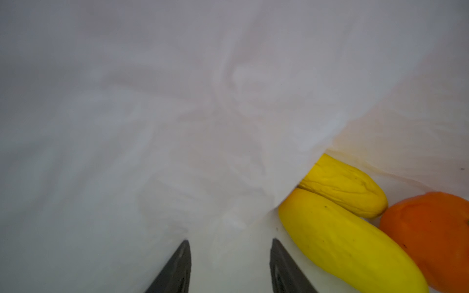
hand lateral shift for the yellow fruit at x=336, y=180: 11.7cm right
remaining stroke from the fingertips to the yellow fruit at x=336, y=180: 8.5cm
